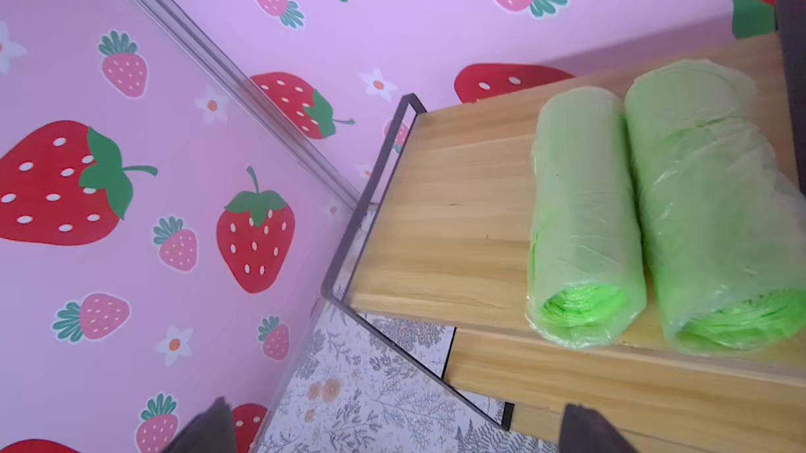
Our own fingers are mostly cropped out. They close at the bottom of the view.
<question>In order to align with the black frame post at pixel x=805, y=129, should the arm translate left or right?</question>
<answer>Right, that's it.</answer>
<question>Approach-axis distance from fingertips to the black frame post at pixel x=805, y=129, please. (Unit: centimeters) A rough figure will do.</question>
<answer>About 14 cm along the axis.</answer>
